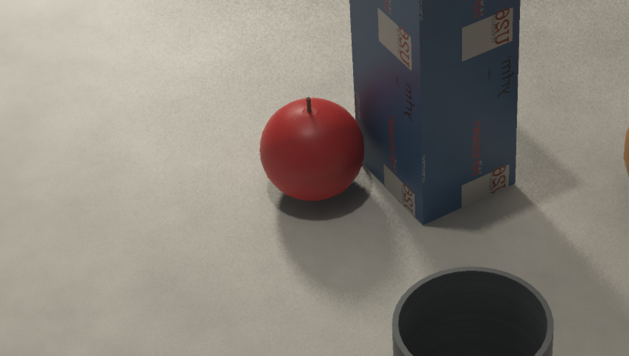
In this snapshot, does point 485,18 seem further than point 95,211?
No

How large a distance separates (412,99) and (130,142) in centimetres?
21.6

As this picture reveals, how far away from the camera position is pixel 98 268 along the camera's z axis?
1025 millimetres

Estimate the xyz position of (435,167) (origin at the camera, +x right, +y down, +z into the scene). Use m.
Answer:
(0.070, -0.006, 1.012)

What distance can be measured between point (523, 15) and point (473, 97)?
211 millimetres

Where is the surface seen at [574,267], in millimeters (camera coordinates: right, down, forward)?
(150, 51, 1003)

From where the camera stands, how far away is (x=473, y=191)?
1.043 meters

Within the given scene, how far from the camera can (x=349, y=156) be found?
1.028 metres

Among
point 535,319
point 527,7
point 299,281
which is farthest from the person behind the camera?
point 527,7

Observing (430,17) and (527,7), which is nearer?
(430,17)

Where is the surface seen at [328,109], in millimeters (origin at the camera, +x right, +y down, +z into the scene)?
(9, -41, 1034)

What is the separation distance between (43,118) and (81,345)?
211mm

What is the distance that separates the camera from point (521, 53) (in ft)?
3.801

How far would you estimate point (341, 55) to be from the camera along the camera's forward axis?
3.831 feet

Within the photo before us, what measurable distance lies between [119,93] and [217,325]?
229 mm

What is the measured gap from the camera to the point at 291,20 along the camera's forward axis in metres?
1.201

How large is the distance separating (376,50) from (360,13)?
0.075 feet

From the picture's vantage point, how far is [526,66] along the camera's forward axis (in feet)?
3.764

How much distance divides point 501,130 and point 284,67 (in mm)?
194

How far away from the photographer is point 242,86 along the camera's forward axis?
1.148m

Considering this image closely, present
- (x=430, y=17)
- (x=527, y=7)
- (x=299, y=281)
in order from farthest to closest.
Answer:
(x=527, y=7)
(x=299, y=281)
(x=430, y=17)

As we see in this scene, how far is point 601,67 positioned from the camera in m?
1.142

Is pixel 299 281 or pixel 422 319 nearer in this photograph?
pixel 422 319
